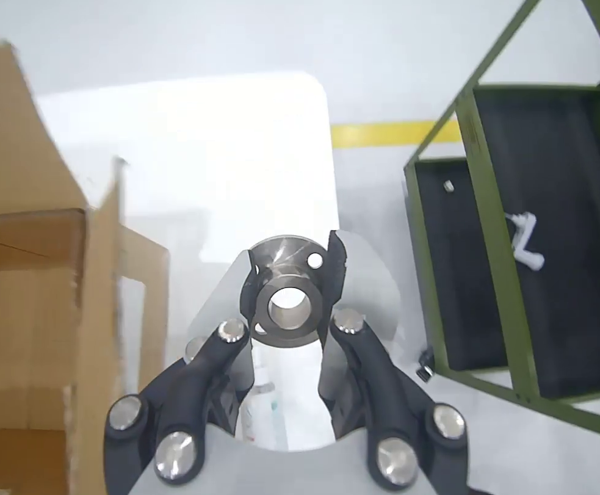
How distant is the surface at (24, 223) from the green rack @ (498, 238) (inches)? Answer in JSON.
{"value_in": 28.0}

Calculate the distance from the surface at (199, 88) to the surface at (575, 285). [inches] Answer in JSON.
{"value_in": 31.7}

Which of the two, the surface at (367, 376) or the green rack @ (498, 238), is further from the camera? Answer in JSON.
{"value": "green rack @ (498, 238)"}

